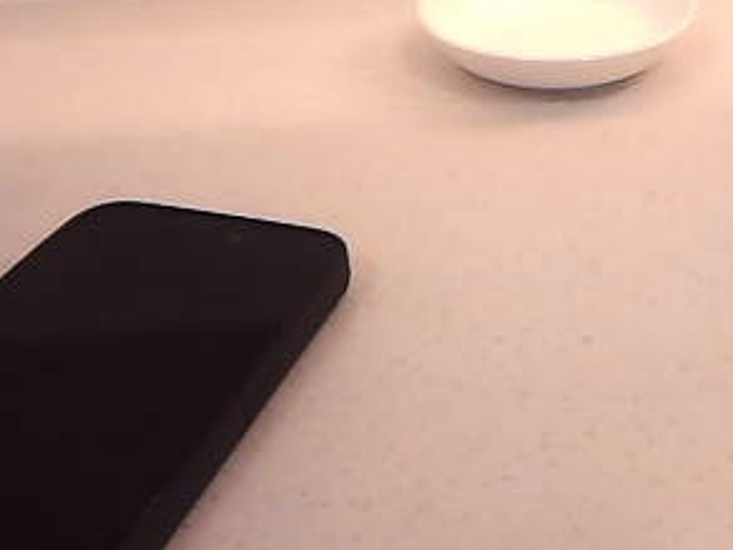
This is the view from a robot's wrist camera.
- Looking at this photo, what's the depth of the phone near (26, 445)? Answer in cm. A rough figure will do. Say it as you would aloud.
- Twenty-five centimetres
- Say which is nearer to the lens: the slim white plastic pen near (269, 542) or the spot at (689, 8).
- Not in the image
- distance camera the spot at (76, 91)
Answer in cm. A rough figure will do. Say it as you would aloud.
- Forty-two centimetres
